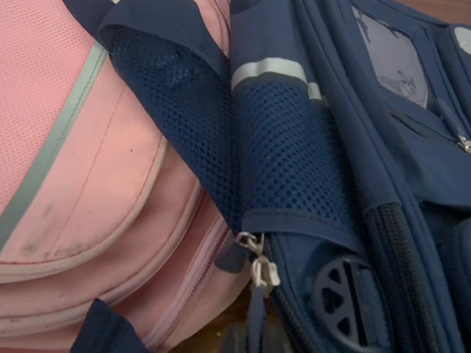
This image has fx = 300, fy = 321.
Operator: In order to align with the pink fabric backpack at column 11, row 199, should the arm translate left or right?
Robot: left
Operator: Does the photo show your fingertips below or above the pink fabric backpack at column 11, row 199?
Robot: below
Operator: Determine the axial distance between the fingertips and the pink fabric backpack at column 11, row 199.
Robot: approximately 4.7 cm
